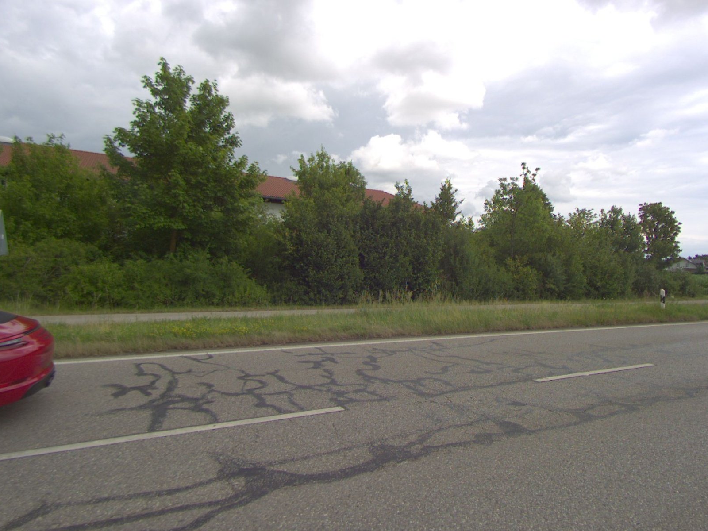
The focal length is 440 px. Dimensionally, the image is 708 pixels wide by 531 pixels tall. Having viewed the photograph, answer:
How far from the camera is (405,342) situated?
854cm

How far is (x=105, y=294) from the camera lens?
1388cm

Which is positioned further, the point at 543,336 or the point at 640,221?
the point at 640,221

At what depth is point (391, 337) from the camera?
9.04 m

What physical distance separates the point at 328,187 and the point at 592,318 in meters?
11.2

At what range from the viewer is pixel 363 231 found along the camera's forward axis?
1846cm

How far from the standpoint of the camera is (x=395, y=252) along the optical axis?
62.6 ft

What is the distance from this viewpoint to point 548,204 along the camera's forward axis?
3242cm

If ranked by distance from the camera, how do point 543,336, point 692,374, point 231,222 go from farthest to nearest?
point 231,222 → point 543,336 → point 692,374

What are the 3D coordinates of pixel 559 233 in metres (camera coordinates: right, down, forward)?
(11.75, -1.76, 24.52)

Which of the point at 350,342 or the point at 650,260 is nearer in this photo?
the point at 350,342

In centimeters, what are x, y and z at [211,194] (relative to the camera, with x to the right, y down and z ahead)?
(-522, -250, 1619)

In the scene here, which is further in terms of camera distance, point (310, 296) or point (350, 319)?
point (310, 296)

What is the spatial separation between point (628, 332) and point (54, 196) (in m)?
19.7

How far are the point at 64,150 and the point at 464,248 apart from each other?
1712cm

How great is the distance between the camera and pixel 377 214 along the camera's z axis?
1895 cm

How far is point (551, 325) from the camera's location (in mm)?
11843

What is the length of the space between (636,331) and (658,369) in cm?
513

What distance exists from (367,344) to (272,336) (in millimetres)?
1805

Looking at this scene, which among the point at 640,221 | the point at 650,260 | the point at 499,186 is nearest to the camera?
the point at 499,186

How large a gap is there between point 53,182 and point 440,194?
17001mm

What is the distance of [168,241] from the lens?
646 inches

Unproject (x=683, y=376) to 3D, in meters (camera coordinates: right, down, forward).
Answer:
(4.88, 1.57, 6.29)
